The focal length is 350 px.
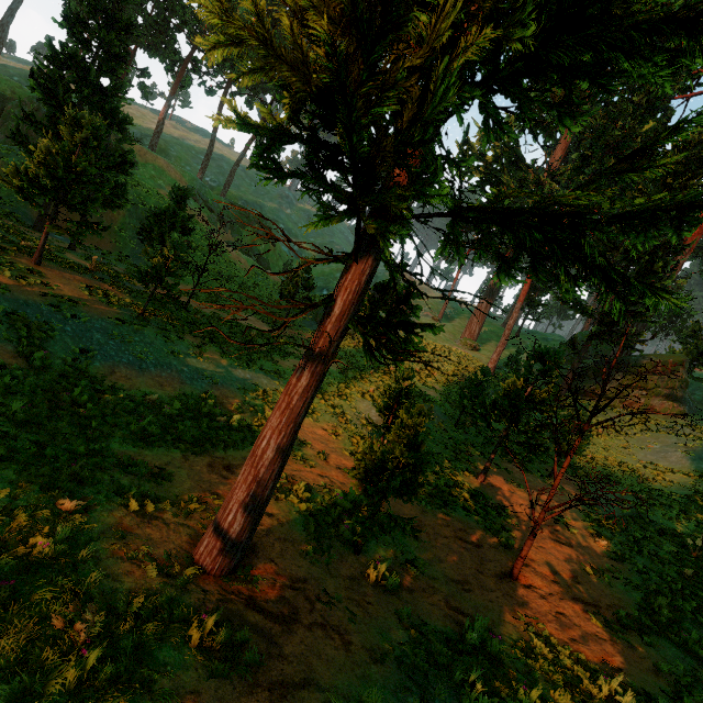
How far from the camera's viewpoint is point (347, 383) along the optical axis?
63.7 feet

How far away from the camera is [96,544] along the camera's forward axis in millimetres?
5109

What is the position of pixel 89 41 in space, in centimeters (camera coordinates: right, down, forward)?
(-1459, -1728, 1958)

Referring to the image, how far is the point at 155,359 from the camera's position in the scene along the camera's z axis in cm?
1289

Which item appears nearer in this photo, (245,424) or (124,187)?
(245,424)

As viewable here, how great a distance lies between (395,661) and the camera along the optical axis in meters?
5.34

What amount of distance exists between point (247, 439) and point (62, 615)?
740 centimetres

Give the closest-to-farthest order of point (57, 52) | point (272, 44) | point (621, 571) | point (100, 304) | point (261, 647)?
point (272, 44) < point (261, 647) < point (621, 571) < point (100, 304) < point (57, 52)

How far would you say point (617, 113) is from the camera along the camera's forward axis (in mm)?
31656

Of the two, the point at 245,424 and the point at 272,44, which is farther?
the point at 245,424

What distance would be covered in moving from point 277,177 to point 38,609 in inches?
223

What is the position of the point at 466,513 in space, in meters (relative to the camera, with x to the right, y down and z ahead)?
(3.75, 5.29, 11.48)

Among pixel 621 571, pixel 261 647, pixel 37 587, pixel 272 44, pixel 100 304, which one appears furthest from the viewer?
pixel 100 304

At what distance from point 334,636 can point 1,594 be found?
4206mm

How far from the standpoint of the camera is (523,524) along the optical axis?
12.2m

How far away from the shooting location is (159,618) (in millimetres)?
4273

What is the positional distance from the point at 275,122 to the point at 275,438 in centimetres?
432

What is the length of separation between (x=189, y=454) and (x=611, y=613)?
1151cm

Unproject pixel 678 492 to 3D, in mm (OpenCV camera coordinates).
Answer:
(16807, 7259, 18078)

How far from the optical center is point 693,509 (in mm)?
15656

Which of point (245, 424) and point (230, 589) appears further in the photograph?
point (245, 424)

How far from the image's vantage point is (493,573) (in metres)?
8.96

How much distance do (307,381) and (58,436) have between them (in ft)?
18.9
